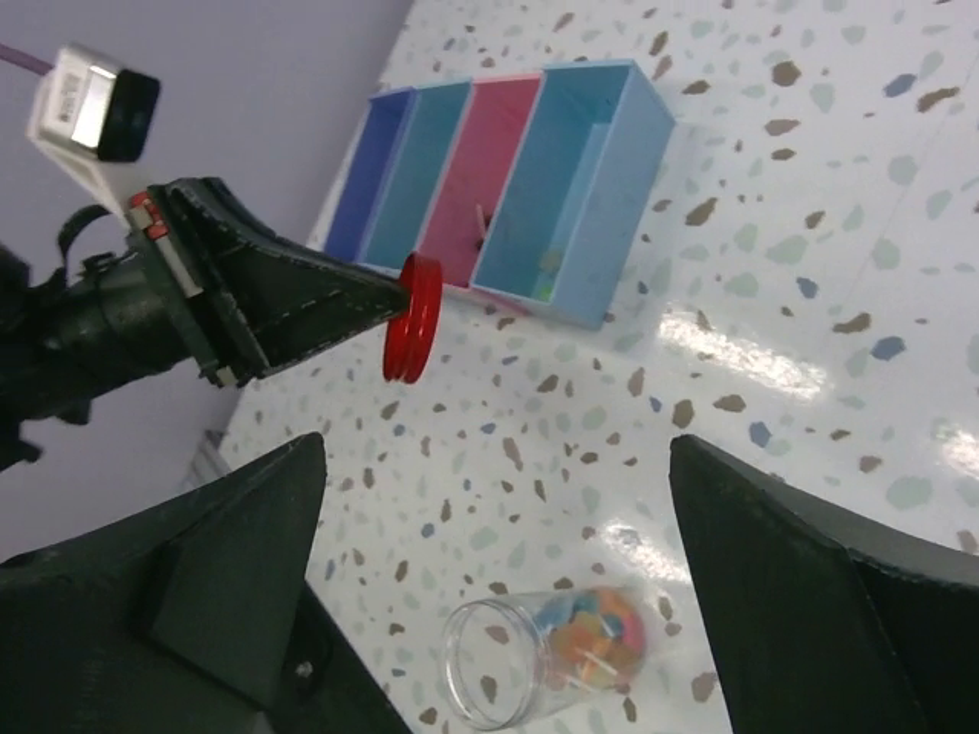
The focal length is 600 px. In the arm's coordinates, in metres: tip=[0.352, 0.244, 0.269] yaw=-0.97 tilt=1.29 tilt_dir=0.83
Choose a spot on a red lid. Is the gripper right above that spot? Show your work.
Red lid: at (409, 340)
Where the gripper would land: (781, 523)
Error right in the picture ≈ -0.095 m
Error up in the picture ≈ 0.071 m
Picture right, in the arm's axes = (cos(yaw), sin(yaw)) = (cos(-0.97), sin(-0.97)) = (0.565, -0.825)
Picture up, in the arm's axes = (-sin(yaw), cos(yaw)) = (0.825, 0.565)
Move = error right × picture right + error up × picture up = -0.095 × (0.565, -0.825) + 0.071 × (0.825, 0.565) = (0.005, 0.118) m
Goal = tip + move = (0.352, 0.244) + (0.005, 0.118) = (0.357, 0.362) m
Length of the move = √(0.005² + 0.118²) = 0.118 m
Lined up (within 0.02 m)? 0.118 ≥ 0.02, so no
